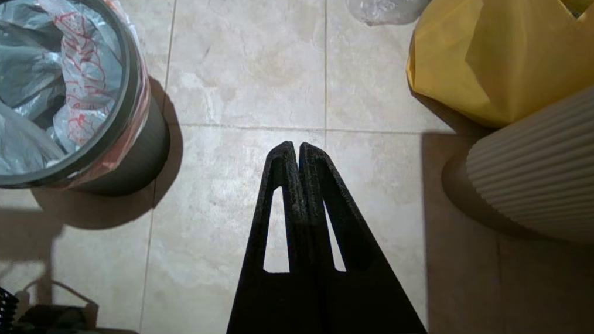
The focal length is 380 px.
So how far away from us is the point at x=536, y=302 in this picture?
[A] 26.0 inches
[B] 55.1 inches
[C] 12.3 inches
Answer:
[A] 26.0 inches
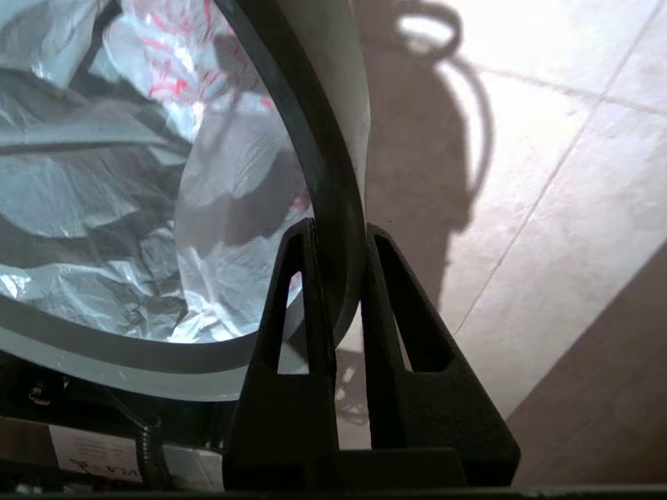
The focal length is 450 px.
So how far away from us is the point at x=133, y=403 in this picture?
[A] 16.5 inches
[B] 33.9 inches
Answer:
[A] 16.5 inches
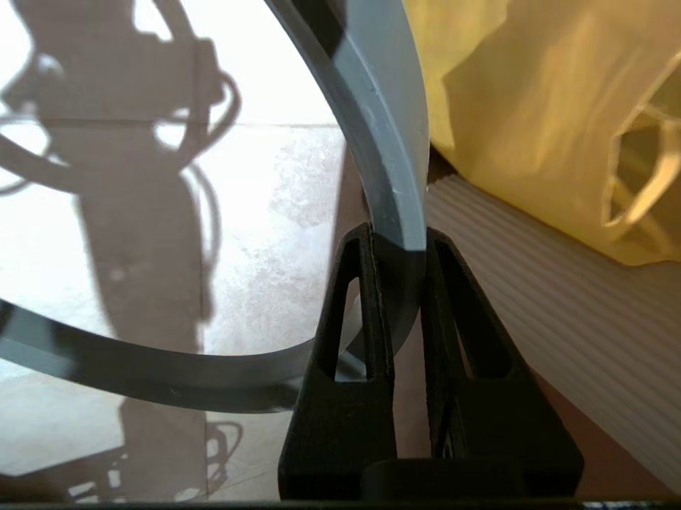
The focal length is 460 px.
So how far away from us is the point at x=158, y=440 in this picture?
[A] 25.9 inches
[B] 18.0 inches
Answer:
[A] 25.9 inches
